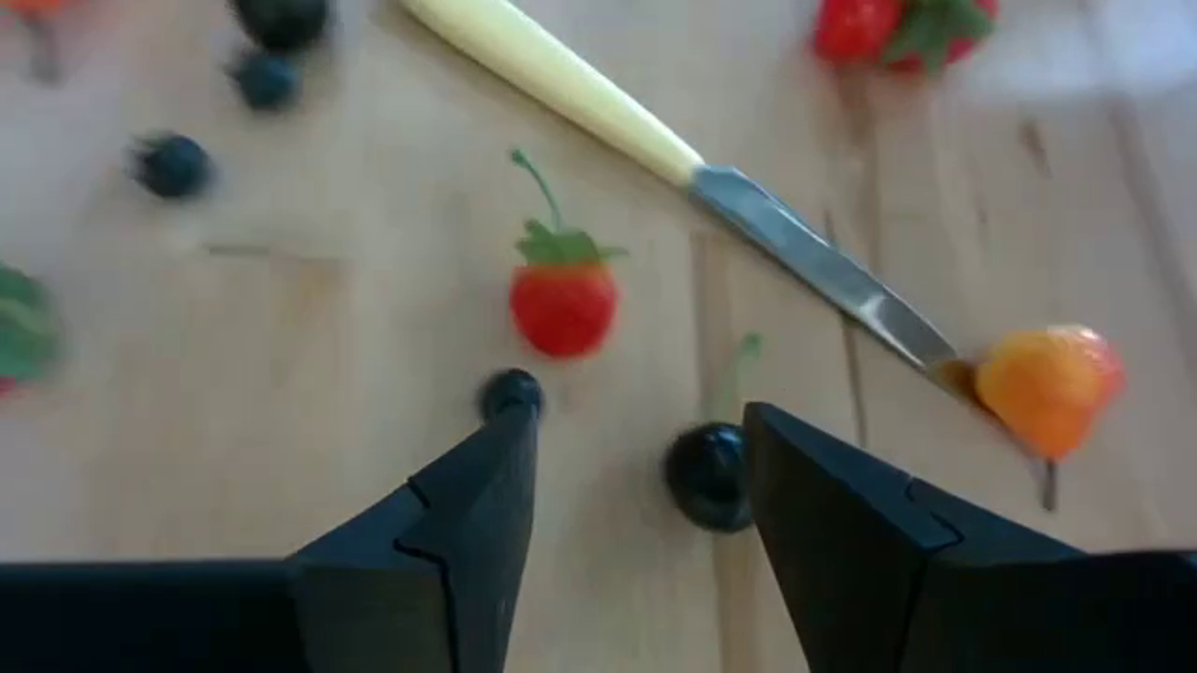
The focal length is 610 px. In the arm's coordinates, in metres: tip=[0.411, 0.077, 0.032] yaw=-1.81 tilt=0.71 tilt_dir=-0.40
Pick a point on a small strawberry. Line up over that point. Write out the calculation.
Small strawberry: at (563, 305)
Where the gripper would land: (615, 463)
Error right in the picture ≈ -0.014 m
Error up in the picture ≈ 0.033 m
Picture right, in the arm's axes = (cos(yaw), sin(yaw)) = (cos(-1.81), sin(-1.81)) = (-0.237, -0.972)
Picture up, in the arm's axes = (-sin(yaw), cos(yaw)) = (0.972, -0.237)
Move = error right × picture right + error up × picture up = -0.014 × (-0.237, -0.972) + 0.033 × (0.972, -0.237) = (0.035, 0.006) m
Goal = tip + move = (0.411, 0.077) + (0.035, 0.006) = (0.446, 0.083) m
Length of the move = √(0.035² + 0.006²) = 0.036 m
Lined up already (within 0.02 m)? 0.036 ≥ 0.02, so no
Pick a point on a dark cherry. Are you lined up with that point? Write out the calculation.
Dark cherry: at (707, 468)
Where the gripper would land: (615, 463)
Error right in the picture ≈ 0.018 m
Error up in the picture ≈ -0.003 m
Picture right, in the arm's axes = (cos(yaw), sin(yaw)) = (cos(-1.81), sin(-1.81)) = (-0.237, -0.972)
Picture up, in the arm's axes = (-sin(yaw), cos(yaw)) = (0.972, -0.237)
Move = error right × picture right + error up × picture up = 0.018 × (-0.237, -0.972) + (-0.003) × (0.972, -0.237) = (-0.007, -0.017) m
Goal = tip + move = (0.411, 0.077) + (-0.007, -0.017) = (0.404, 0.060) m
Length of the move = √((-0.007)² + (-0.017)²) = 0.018 m
Lined up (within 0.02 m)? 0.018 < 0.02, so yes
